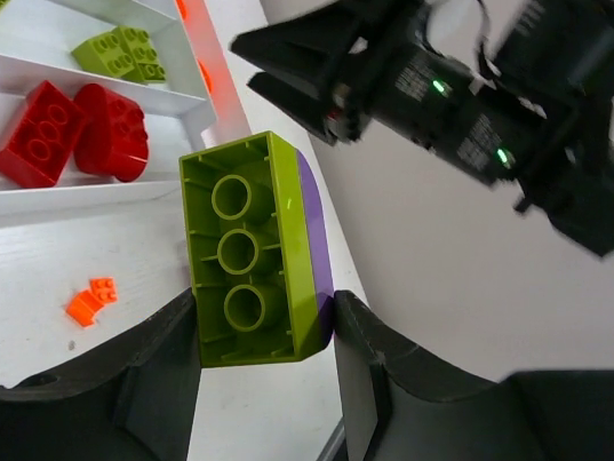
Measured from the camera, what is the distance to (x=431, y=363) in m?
0.084

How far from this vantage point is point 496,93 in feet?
0.949

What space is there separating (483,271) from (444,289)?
70 mm

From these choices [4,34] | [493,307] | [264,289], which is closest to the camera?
[264,289]

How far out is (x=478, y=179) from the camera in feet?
0.989

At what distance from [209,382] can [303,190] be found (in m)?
0.259

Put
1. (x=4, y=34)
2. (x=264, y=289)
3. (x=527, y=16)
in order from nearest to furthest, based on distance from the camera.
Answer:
1. (x=264, y=289)
2. (x=527, y=16)
3. (x=4, y=34)

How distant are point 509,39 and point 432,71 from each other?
0.049 meters

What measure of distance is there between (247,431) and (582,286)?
22.73 inches

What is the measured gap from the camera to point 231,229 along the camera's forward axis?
0.135 m

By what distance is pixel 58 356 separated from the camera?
245 mm

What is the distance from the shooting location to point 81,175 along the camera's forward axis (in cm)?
29.7

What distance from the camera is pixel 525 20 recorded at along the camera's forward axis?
25.5cm

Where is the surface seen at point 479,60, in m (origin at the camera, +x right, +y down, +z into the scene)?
(0.106, -0.105, 0.281)

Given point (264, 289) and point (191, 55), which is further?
point (191, 55)

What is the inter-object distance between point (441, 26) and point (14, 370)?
13.42 inches

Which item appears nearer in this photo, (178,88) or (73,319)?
(73,319)

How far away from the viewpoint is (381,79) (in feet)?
0.992

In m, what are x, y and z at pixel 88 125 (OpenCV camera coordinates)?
(-0.143, -0.069, 0.289)

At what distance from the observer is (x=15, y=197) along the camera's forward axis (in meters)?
0.219

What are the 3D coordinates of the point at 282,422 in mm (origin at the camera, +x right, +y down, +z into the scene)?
(-23, 185, 421)

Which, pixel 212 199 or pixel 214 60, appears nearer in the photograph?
pixel 212 199
